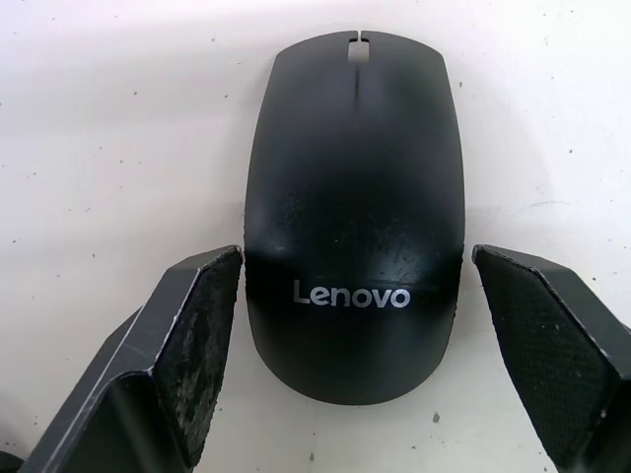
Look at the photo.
Prompt: The mouse cover at (x=354, y=213) and point (x=71, y=396): distance (millimetres)? Tell me briefly.
Response: Going straight from the mouse cover at (x=354, y=213) to point (x=71, y=396) covers 63 millimeters.

Prompt: Going by depth from the camera, is point (x=71, y=396) the nearer one relative to the mouse cover at (x=354, y=213)? Answer yes or no.
Response: yes

Prompt: So which is further, point (x=212, y=62) or point (x=351, y=140)? Tell me briefly.
Response: Given point (x=212, y=62) and point (x=351, y=140), the farther one from the lens is point (x=212, y=62).

